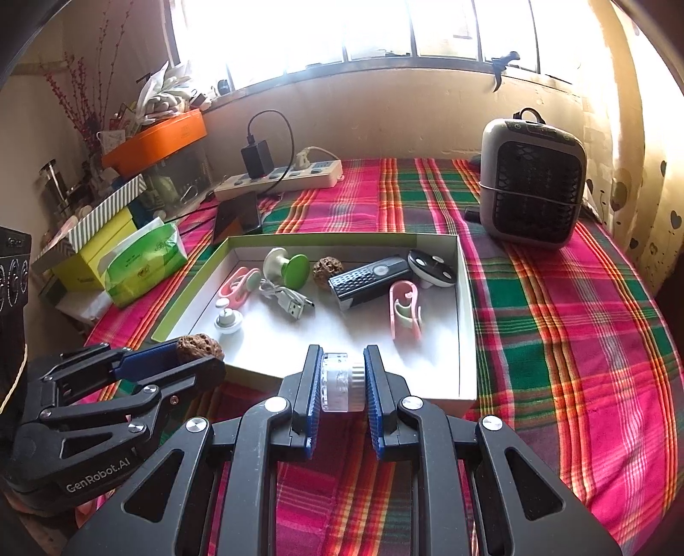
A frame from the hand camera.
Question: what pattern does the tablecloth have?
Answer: It has a plaid pattern of crossing stripes.

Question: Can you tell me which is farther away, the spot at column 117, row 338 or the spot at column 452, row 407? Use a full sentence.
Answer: Of the spot at column 117, row 338 and the spot at column 452, row 407, the one farther from the camera is the spot at column 117, row 338.

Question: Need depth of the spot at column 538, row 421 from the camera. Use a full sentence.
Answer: The image puts the spot at column 538, row 421 at a depth of 11.9 centimetres.

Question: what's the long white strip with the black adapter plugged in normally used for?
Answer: It's a power strip, used to plug several electrical devices into one outlet.

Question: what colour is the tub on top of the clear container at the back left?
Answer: Orange

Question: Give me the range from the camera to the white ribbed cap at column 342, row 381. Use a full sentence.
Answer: The white ribbed cap at column 342, row 381 sits 10.6 centimetres from the camera.

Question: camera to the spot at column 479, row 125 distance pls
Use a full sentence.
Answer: Measured from the camera, the spot at column 479, row 125 is 41.2 centimetres away.

